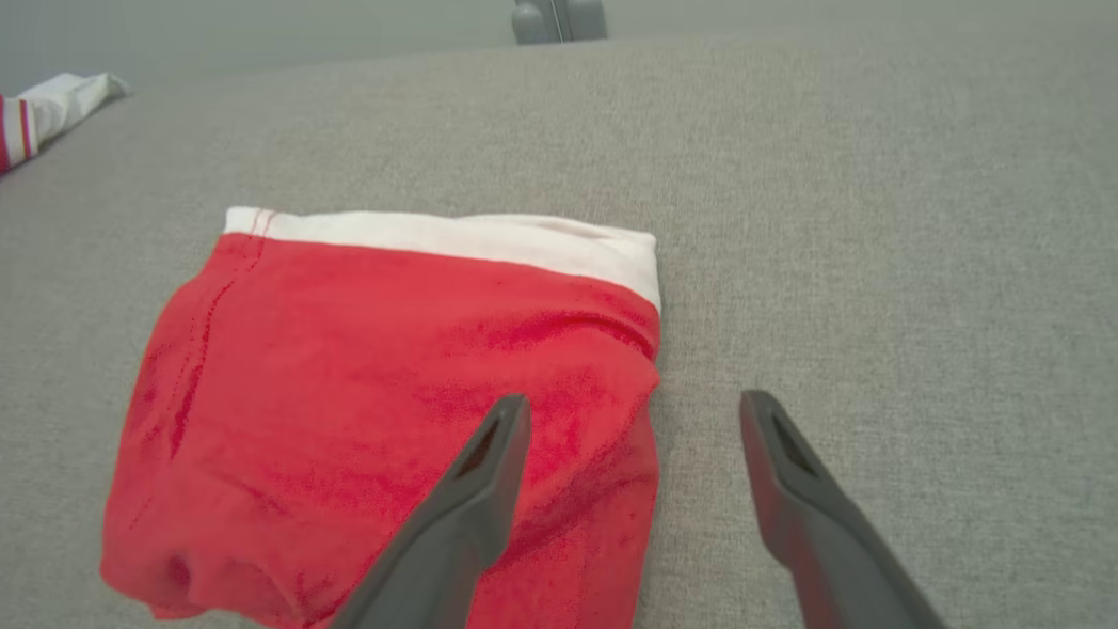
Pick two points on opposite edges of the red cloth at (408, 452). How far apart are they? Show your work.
Actual span: about 16.9 cm
Endpoints: (128, 410), (656, 490)
Span in pixels = sqrt((656 - 128)^2 + (490 - 410)^2) = 534 px
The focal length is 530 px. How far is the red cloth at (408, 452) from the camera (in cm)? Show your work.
Distance from the camera = focal length * actual span / span in pixels = 530 * 16.9 / 534 = 16.8 cm
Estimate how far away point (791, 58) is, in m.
0.281
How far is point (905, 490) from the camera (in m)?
0.168
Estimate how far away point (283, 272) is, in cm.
17.8
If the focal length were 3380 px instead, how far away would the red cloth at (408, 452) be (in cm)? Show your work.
Distance from the camera = focal length * actual span / span in pixels = 3380 * 16.9 / 534 = 107.0 cm
